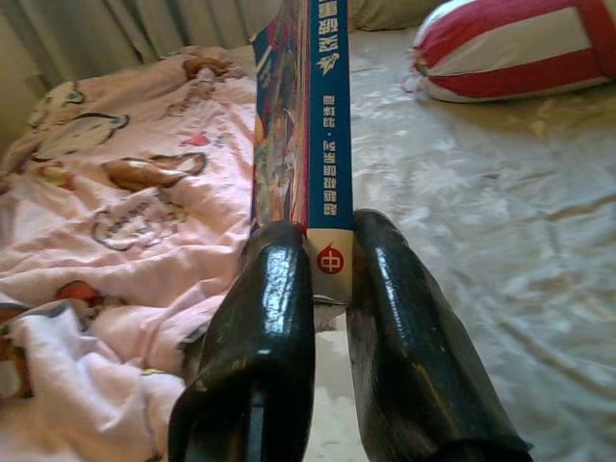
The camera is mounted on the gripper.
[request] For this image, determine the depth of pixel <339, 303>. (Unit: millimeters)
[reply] Looks like 80mm.
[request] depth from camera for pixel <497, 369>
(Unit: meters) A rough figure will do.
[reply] I'd estimate 0.39m.
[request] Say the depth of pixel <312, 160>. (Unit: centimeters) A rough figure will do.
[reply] 8cm or so.
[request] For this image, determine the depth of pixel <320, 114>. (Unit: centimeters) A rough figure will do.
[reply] 9cm, roughly.
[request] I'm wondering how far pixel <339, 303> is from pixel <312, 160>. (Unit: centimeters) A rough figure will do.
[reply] approx 3cm
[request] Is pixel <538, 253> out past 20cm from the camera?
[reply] Yep
